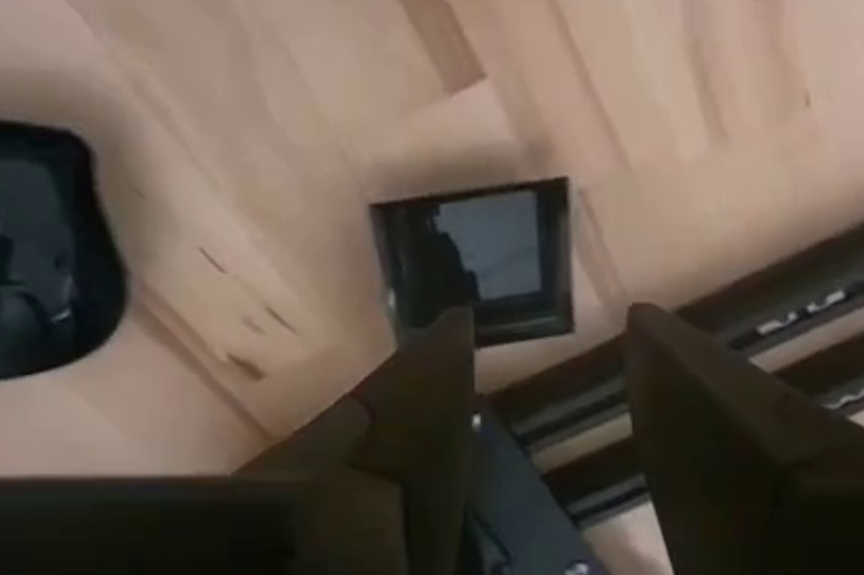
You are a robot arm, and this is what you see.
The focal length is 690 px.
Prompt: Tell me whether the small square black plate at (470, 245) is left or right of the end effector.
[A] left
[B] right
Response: [A]

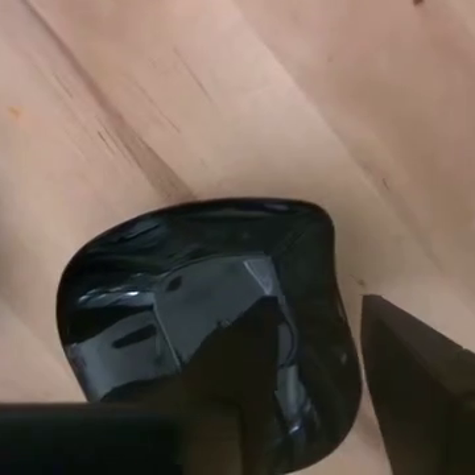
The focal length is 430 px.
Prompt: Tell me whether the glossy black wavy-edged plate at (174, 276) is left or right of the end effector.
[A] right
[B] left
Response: [B]

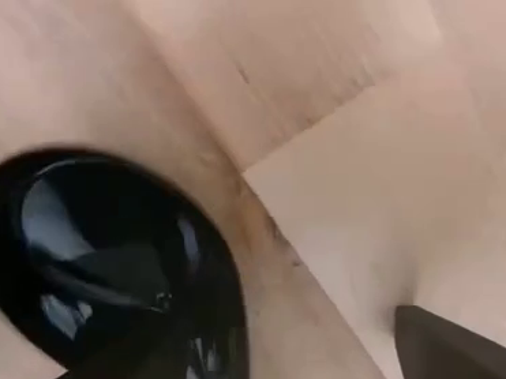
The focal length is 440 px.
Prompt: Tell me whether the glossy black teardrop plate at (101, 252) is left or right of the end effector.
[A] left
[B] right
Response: [A]

